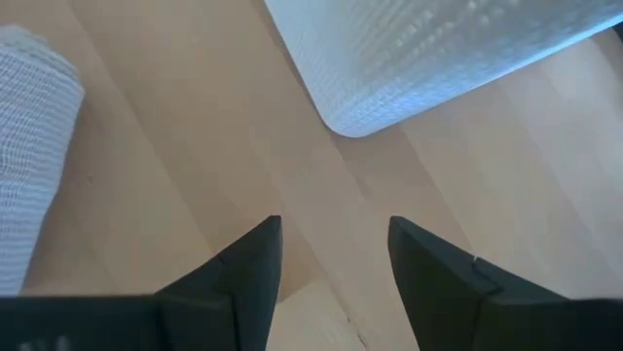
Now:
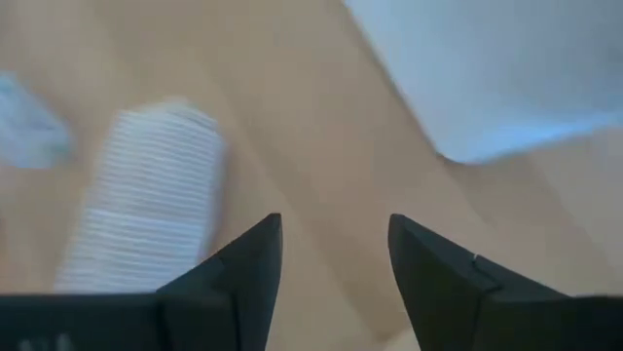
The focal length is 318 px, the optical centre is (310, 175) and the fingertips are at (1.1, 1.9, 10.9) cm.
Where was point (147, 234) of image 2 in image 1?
out of view
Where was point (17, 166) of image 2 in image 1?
out of view
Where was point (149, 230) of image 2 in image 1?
out of view
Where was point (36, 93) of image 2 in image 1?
out of view
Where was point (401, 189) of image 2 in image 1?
[285, 157]
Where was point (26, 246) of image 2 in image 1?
out of view
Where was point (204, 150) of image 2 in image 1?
[56, 97]
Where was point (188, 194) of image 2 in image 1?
[30, 148]
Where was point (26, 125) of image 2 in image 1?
out of view
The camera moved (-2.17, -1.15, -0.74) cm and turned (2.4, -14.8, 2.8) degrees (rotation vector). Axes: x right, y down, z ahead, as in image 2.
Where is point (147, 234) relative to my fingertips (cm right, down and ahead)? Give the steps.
In image 1: out of view, so can't triangulate
Depth ≈ 15.7 cm
Right of the camera = (x − centre x) × depth / focal length = (147 − 310) × 15.7 / 318 = -8.0 cm
Down from the camera = (y − centre y) × depth / focal length = (234 − 175) × 15.7 / 318 = 2.9 cm
Offset = (right, down, depth) − fingertips = (-8.0, 2.9, 15.7) − (1.1, 1.9, 10.9) = (-9.1, 1.0, 4.8) cm
Between the fingers? no
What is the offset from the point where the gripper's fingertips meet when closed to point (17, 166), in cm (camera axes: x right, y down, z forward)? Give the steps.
In image 1: out of view, so can't triangulate
Depth ≈ 19.5 cm
Right of the camera ≈ -18.3 cm
Down from the camera ≈ -0.6 cm
Offset = (right, down, depth) − fingertips = (-18.3, -0.6, 19.5) − (1.1, 1.9, 10.9) = (-19.4, -2.5, 8.6) cm
Between the fingers? no
